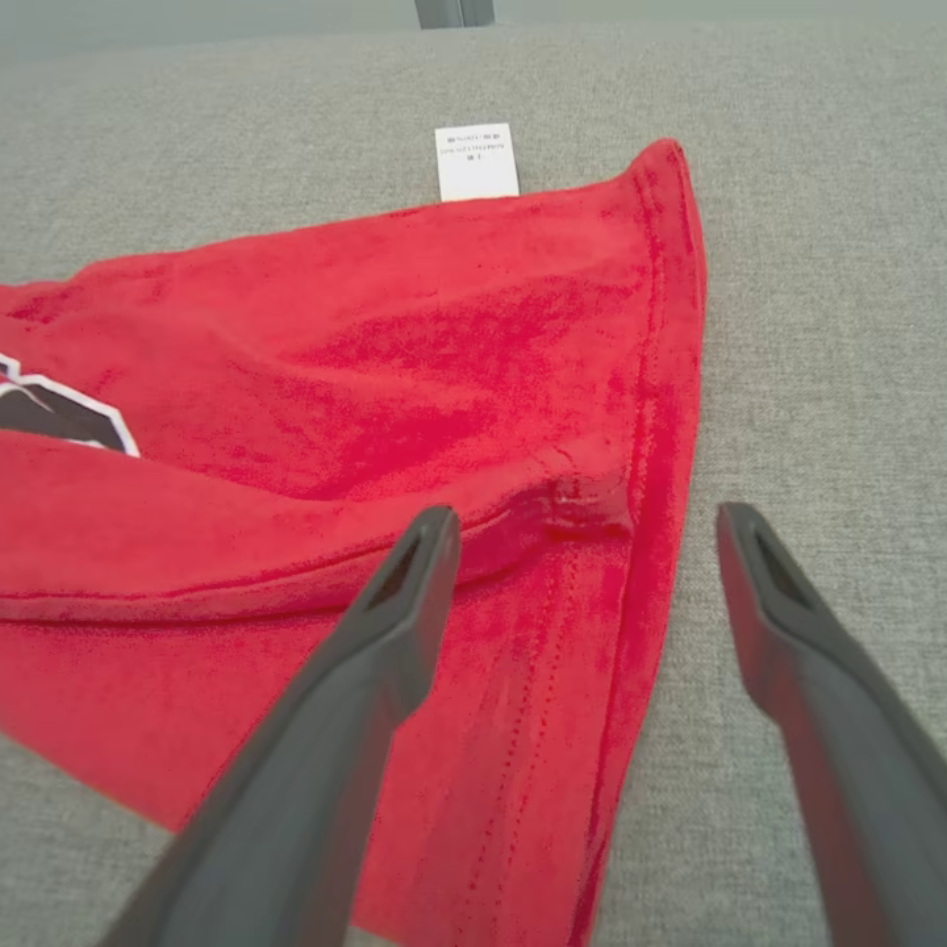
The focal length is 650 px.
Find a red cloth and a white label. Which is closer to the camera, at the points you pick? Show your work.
Red cloth: pixel (315, 379), depth ≈ 16.8 cm
White label: pixel (472, 149), depth ≈ 22.3 cm
Depths: 16.8 < 22.3
Closer: red cloth
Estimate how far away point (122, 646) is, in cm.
14.2
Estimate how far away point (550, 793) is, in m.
0.129
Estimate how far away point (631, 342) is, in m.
0.184
